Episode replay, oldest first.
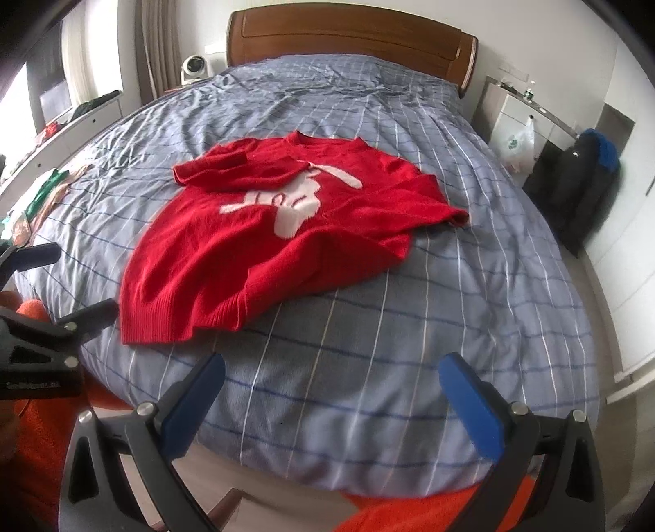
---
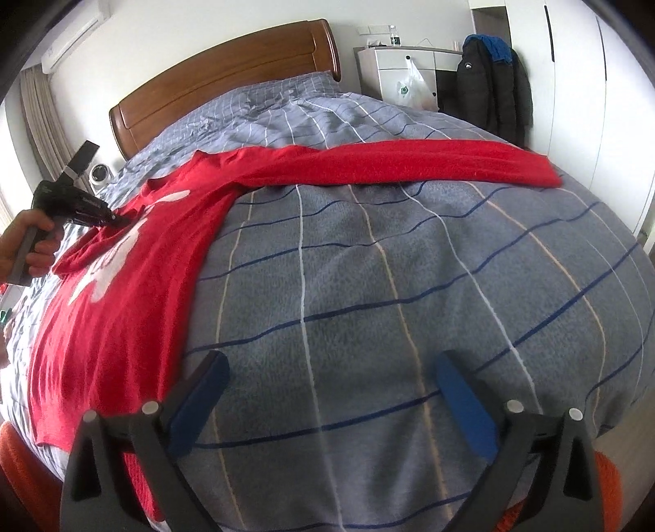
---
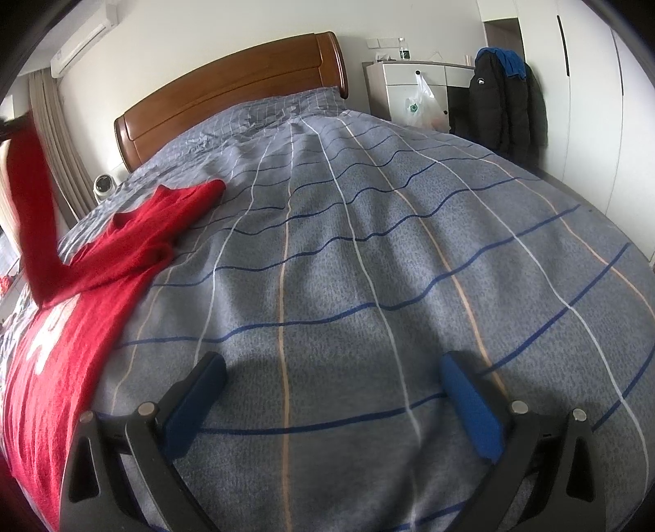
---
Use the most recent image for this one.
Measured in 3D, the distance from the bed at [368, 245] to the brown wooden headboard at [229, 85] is 1.753 metres.
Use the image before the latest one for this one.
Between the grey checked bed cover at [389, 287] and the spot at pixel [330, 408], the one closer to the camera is the spot at pixel [330, 408].
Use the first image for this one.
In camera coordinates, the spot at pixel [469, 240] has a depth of 0.332 metres.
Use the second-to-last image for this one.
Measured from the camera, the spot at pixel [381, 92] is 1.203 metres away.
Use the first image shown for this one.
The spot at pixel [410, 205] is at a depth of 0.334 metres.
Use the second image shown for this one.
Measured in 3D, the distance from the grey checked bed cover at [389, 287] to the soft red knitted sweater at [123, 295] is 0.219 metres.
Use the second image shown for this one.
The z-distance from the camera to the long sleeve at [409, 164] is 0.214 metres.
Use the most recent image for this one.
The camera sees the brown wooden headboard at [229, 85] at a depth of 1.181 metres.
